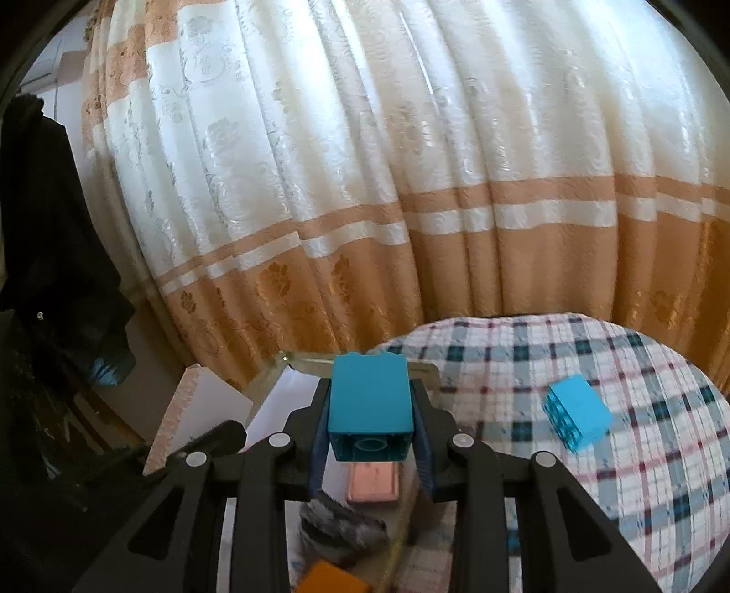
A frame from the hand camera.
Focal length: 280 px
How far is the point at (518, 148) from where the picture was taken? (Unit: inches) 10.8
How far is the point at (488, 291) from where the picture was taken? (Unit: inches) 15.8
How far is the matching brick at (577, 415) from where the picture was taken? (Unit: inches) 6.9
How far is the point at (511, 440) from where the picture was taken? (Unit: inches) 8.4
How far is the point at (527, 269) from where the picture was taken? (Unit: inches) 13.8
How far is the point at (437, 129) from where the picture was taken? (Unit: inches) 12.3
